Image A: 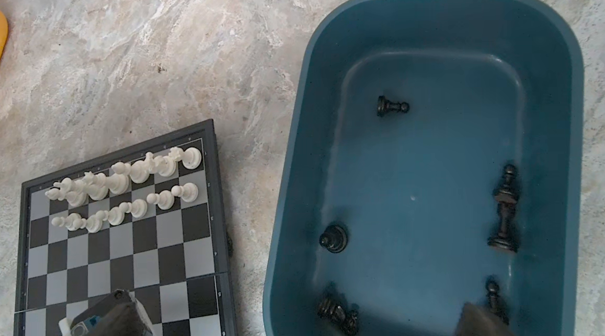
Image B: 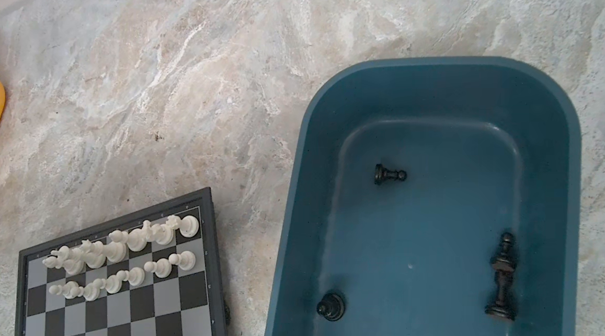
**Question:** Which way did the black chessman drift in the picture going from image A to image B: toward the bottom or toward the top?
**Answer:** toward the bottom

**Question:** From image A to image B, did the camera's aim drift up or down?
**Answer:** up

